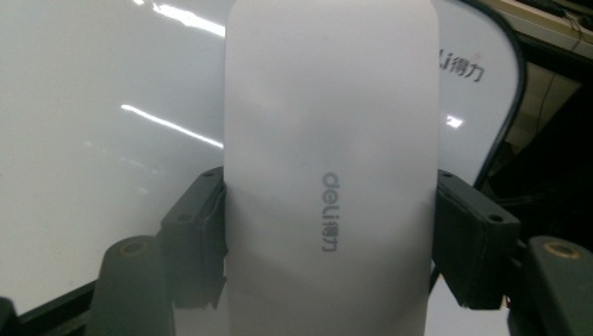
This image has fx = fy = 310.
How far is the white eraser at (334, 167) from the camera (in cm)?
8.7
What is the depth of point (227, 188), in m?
0.086
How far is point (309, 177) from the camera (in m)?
0.084
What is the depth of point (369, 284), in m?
0.087
